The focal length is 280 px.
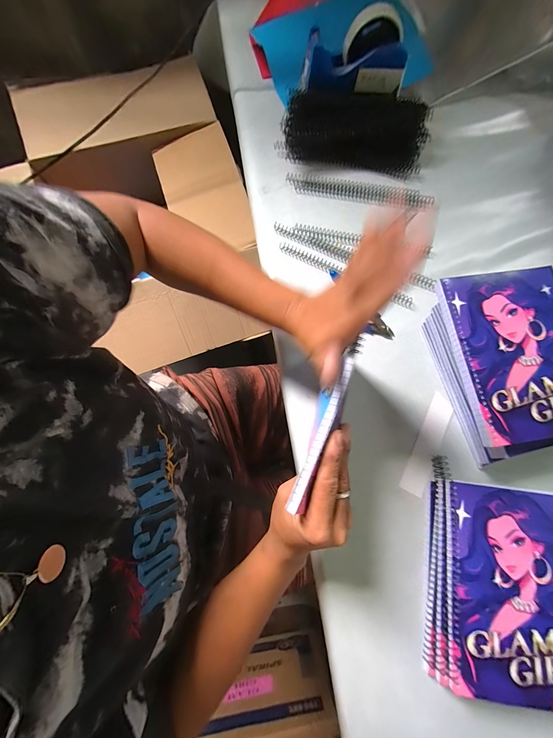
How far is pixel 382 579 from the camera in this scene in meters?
0.326

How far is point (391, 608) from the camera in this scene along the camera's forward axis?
32.1cm

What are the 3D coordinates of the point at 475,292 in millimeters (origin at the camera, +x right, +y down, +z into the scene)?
(236, -91, 337)

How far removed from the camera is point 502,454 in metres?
0.317

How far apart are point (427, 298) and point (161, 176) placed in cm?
62.1

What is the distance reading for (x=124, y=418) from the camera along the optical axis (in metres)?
0.232

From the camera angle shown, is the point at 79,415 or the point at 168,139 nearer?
the point at 79,415

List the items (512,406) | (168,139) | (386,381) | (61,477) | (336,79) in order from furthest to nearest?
1. (168,139)
2. (336,79)
3. (386,381)
4. (512,406)
5. (61,477)

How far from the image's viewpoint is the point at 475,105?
0.509 meters

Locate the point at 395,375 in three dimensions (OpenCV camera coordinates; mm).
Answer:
(162, 9, 386)

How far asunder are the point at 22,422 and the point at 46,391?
24mm

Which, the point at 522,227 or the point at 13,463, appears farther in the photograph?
the point at 522,227

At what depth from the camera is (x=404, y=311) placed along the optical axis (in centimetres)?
41.2

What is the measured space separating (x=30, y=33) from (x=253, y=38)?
1.660 ft

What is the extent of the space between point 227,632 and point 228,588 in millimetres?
34

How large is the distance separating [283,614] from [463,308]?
1153 millimetres

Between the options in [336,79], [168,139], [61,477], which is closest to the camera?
[61,477]

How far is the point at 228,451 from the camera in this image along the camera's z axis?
0.454m

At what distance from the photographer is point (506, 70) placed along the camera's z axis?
19.25 inches

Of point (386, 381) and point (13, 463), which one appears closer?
point (13, 463)

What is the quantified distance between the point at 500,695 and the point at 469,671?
3.0 cm

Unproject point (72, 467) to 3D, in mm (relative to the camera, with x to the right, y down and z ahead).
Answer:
(-128, 62, 179)

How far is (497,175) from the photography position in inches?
18.72
